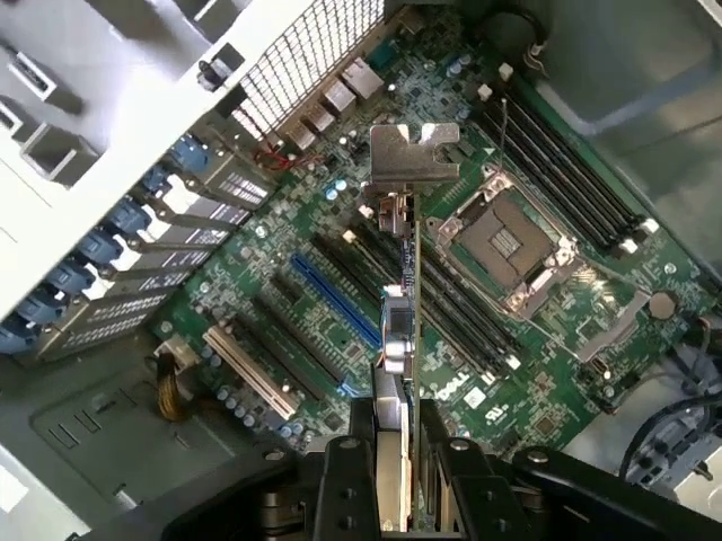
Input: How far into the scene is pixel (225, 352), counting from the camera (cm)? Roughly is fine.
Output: I'd say 31 cm.
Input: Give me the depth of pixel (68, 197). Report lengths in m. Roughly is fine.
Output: The camera is 0.17 m from pixel (68, 197).
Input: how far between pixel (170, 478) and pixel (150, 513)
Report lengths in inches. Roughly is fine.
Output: 8 in
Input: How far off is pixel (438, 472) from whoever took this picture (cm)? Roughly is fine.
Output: Close to 10 cm.
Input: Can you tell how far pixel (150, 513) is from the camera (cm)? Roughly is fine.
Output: Around 8 cm.
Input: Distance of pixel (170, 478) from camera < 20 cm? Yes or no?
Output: No
